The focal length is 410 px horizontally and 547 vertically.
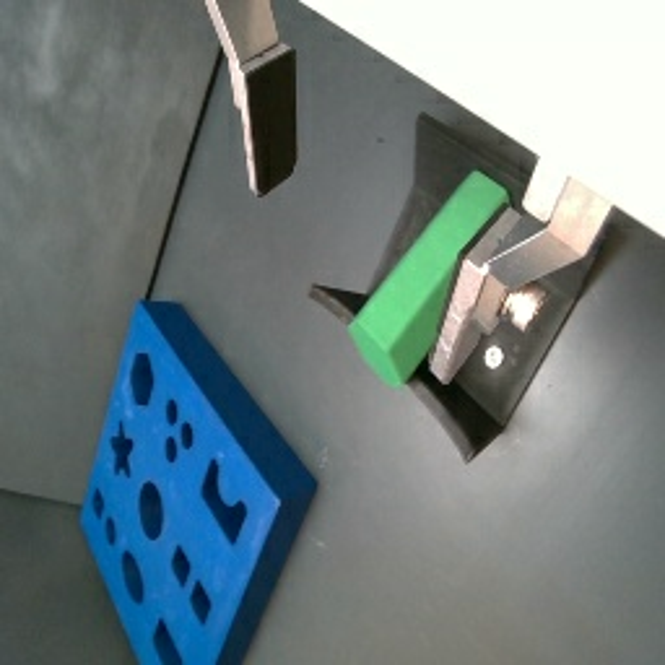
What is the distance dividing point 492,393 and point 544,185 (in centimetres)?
18.1

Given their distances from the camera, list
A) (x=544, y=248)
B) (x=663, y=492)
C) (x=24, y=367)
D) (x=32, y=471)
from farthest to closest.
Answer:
1. (x=32, y=471)
2. (x=24, y=367)
3. (x=663, y=492)
4. (x=544, y=248)

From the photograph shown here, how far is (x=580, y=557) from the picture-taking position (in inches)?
9.26

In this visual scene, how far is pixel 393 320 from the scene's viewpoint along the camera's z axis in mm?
210

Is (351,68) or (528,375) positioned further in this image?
(351,68)

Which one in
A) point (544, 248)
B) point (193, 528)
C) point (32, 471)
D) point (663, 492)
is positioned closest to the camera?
point (544, 248)

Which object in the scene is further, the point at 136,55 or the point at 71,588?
the point at 71,588

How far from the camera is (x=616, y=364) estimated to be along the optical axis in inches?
8.92

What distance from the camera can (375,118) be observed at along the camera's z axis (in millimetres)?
315

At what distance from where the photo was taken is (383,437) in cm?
30.9

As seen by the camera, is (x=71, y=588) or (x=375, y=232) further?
(x=71, y=588)

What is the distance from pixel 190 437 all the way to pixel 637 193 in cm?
37.0

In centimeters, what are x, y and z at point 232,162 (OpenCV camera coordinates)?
(-9.2, -13.0, 40.6)

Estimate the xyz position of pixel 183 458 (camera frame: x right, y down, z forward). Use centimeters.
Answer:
(-12.8, 8.4, 36.7)

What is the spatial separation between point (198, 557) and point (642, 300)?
35.2 centimetres

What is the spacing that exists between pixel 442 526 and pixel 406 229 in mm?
158

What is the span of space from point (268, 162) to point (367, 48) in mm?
226

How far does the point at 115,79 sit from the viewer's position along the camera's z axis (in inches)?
15.81

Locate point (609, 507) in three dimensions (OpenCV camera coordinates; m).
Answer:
(0.161, 0.073, 0.228)

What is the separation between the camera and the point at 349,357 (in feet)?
1.071

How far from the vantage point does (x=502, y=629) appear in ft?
0.848

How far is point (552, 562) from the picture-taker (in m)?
0.244

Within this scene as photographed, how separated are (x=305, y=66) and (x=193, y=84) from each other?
13.2cm
